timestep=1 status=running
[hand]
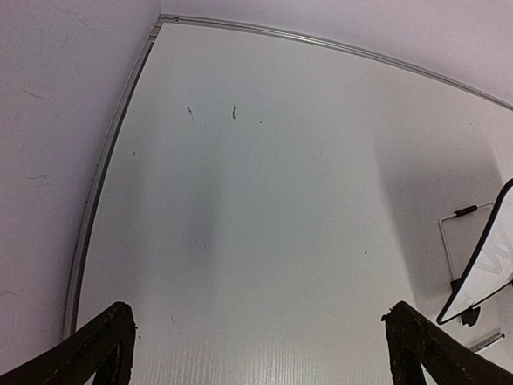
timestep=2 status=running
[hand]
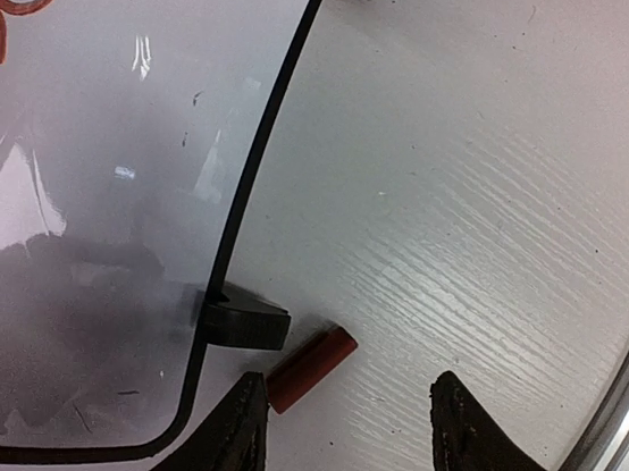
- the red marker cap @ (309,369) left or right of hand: left
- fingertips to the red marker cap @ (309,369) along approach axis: 3.3 centimetres
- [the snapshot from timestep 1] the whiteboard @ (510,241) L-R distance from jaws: right 29.9 centimetres
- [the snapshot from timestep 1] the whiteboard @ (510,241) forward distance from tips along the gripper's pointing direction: 14.2 centimetres
